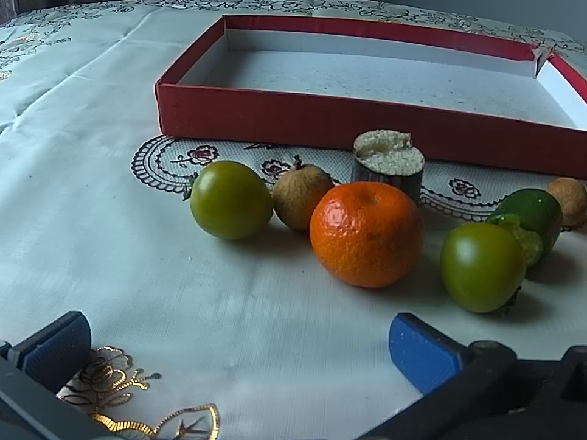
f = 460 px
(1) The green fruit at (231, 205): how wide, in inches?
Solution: 1.4 inches.
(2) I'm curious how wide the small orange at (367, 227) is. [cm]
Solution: 4.4 centimetres.
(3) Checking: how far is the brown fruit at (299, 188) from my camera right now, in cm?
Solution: 19.5 centimetres.
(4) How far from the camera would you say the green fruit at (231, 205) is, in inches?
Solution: 7.2 inches.
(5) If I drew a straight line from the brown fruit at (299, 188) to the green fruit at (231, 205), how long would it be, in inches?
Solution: 1.3 inches.
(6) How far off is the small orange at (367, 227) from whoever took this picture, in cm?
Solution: 16.1 centimetres.
